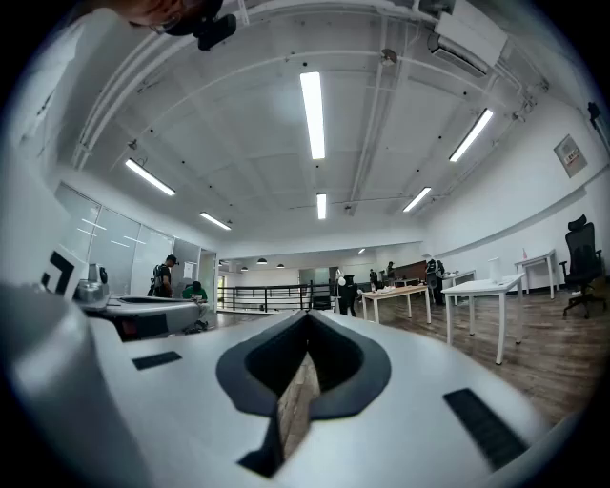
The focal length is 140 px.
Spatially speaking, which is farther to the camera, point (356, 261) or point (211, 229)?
point (356, 261)

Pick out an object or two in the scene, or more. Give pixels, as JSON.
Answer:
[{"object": "lamp", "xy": [339, 282]}]

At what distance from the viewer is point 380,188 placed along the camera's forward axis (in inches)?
153.24

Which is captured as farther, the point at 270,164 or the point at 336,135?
the point at 270,164

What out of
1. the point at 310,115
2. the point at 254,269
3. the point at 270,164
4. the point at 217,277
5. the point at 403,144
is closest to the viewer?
the point at 310,115

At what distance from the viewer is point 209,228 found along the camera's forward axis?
505.8cm

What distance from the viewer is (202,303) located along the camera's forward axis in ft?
9.02

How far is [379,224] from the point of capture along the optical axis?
202.67 inches

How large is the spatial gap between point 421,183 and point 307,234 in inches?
164.31

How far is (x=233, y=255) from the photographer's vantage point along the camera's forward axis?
5.51 meters

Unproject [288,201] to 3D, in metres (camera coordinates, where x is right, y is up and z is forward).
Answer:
(-0.628, 1.304, 4.781)

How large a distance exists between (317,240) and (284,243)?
1.26 metres

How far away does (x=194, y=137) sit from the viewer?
218.7 centimetres

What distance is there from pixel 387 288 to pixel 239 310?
525.6 centimetres

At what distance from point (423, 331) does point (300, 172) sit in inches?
173.60

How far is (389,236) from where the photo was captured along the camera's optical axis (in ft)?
16.31

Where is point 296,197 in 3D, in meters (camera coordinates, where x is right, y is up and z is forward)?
(-0.323, 1.382, 4.603)

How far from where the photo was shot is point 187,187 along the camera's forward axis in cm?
336.9
